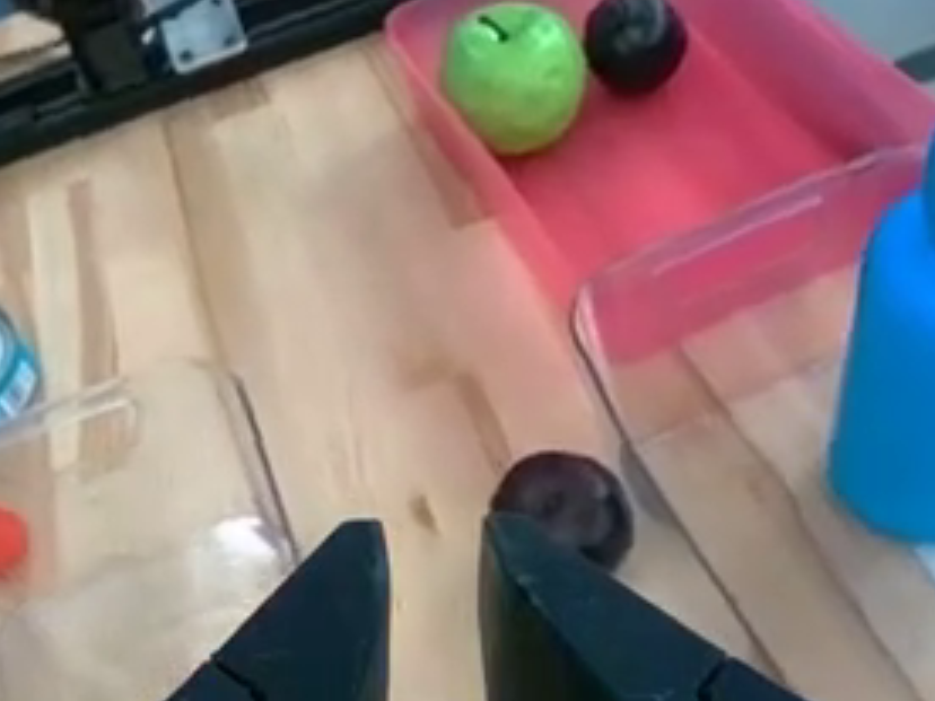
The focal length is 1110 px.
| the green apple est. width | 7.7 centimetres |
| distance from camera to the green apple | 58.0 centimetres |
